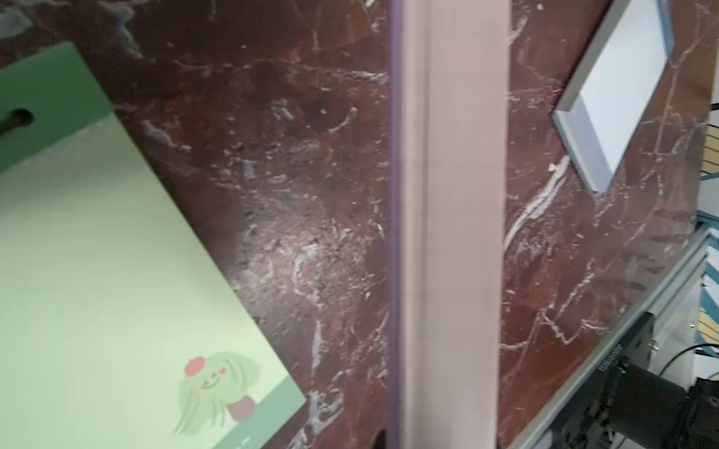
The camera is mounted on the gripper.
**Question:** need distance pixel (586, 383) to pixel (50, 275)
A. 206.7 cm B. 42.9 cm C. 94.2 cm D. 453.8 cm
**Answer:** B.

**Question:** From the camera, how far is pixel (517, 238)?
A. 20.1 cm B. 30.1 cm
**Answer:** B.

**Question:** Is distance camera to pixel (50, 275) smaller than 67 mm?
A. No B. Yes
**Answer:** A.

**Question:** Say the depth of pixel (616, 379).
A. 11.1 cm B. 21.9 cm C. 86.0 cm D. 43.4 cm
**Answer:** D.

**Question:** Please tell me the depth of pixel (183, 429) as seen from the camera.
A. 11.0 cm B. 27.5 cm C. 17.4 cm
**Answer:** C.

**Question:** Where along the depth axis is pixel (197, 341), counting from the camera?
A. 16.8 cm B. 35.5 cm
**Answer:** A.

